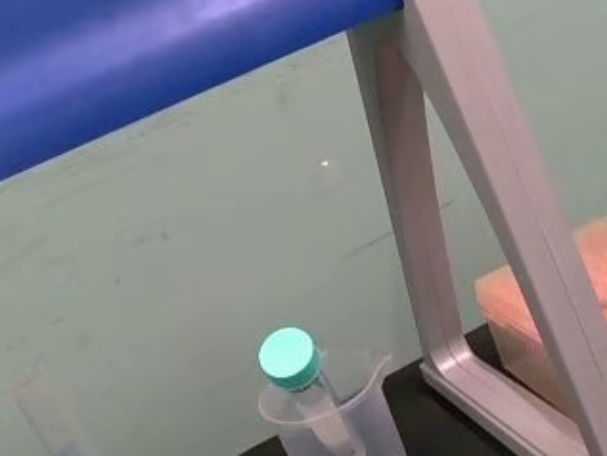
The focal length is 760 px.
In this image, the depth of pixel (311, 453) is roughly 31.9 cm.
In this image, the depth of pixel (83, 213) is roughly 64.3 cm.
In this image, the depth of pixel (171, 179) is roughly 65.1 cm.
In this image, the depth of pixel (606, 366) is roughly 25.3 cm.
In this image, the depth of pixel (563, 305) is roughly 25.1 cm.
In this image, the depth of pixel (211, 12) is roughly 25.7 cm.
